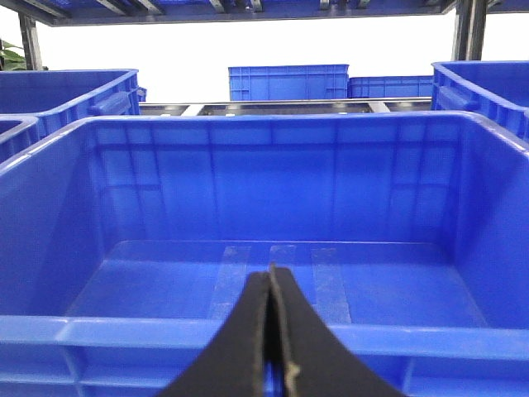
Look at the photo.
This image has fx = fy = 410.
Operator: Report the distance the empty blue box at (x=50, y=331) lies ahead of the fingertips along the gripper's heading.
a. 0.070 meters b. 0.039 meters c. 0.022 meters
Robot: b
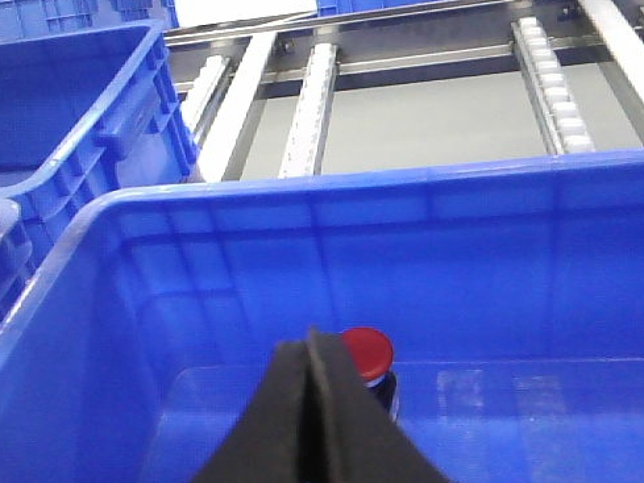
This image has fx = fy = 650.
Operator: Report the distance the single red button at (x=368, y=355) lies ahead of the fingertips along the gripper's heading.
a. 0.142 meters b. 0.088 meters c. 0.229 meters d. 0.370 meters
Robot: c
